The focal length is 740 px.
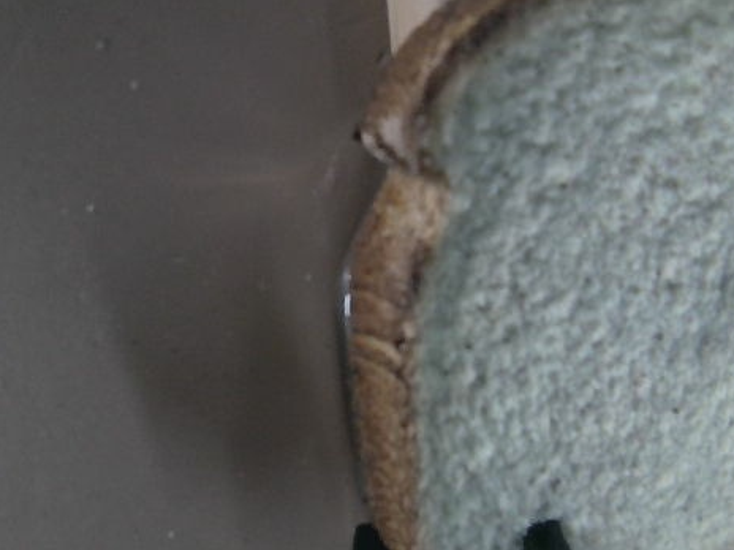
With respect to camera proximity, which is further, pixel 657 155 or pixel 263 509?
pixel 263 509

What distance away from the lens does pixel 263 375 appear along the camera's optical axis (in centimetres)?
13.9

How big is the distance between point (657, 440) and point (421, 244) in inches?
2.83

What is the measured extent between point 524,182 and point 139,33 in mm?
63

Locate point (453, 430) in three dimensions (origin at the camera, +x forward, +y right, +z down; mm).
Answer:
(123, 15, 26)

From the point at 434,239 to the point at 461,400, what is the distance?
1.15 inches

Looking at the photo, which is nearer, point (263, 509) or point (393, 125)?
point (393, 125)

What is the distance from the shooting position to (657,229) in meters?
0.13

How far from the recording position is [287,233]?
5.22 inches

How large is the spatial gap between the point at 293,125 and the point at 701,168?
0.07 m

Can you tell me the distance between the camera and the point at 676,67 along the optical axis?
4.71 inches

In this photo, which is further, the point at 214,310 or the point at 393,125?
the point at 214,310

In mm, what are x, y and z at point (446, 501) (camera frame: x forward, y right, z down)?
(126, 14, 40)

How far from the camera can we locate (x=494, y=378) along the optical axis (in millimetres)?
124

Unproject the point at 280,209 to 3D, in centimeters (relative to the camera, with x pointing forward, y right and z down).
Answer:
(13.1, -1.5, -1.2)

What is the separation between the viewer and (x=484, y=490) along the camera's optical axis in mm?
130

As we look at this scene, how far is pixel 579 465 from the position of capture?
0.456 feet

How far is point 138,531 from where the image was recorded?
0.14m

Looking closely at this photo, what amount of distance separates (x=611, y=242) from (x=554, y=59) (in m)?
0.03

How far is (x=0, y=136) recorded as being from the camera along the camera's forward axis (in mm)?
112

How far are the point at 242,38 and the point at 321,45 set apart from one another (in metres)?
0.01
